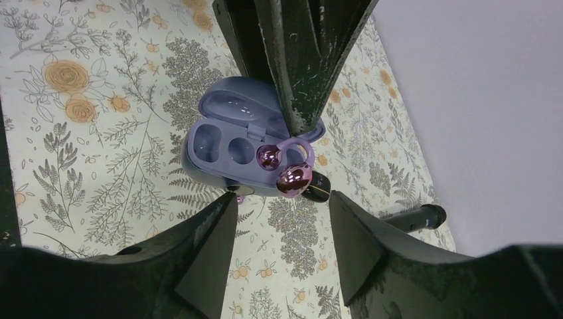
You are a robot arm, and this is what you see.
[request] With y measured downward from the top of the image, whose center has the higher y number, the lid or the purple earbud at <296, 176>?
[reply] the purple earbud
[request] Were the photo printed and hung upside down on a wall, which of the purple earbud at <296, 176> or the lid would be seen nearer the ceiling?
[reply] the purple earbud
